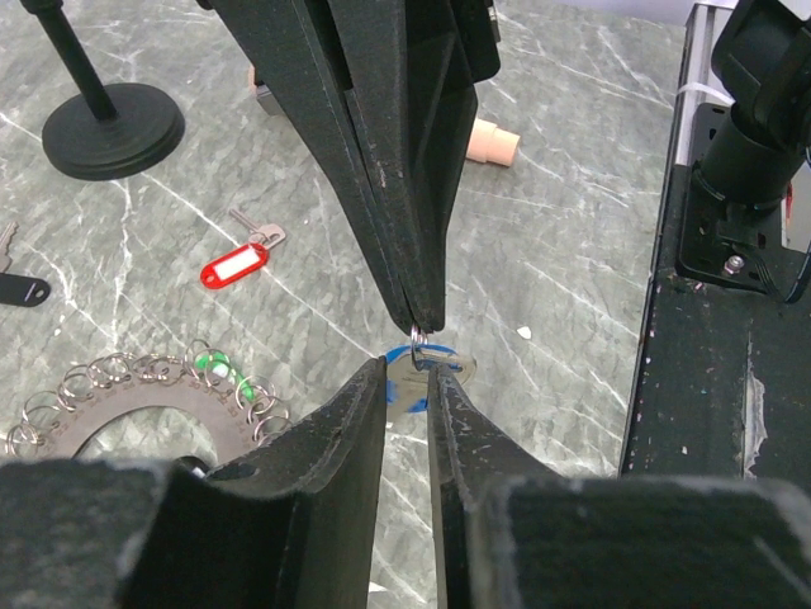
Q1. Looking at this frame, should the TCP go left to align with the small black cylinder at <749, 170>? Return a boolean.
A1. false

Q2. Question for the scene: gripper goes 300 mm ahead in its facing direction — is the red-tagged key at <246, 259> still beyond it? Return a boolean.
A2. false

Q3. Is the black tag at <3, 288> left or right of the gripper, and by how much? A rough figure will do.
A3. 286 mm to the left

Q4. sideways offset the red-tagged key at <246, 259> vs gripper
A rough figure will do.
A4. 125 mm to the left

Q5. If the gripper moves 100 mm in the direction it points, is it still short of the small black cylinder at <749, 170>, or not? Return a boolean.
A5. true

